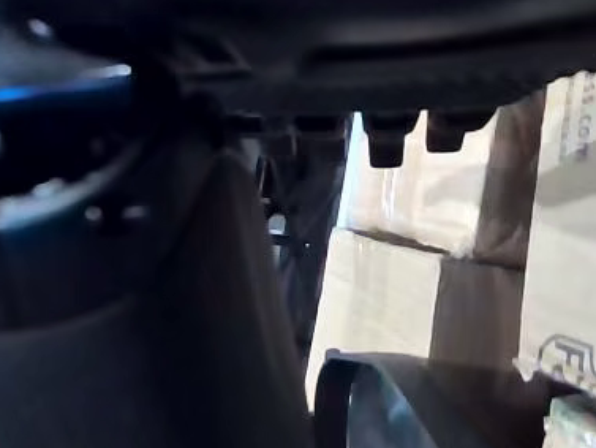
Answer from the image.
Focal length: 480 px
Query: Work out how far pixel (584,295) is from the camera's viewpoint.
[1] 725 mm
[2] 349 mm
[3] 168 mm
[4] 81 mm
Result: [3] 168 mm
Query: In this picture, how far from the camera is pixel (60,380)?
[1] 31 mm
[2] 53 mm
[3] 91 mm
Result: [2] 53 mm
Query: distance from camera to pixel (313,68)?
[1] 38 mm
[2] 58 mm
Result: [2] 58 mm
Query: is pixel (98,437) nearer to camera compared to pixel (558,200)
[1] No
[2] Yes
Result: [2] Yes
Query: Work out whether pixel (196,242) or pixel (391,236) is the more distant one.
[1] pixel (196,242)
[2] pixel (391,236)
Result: [2] pixel (391,236)
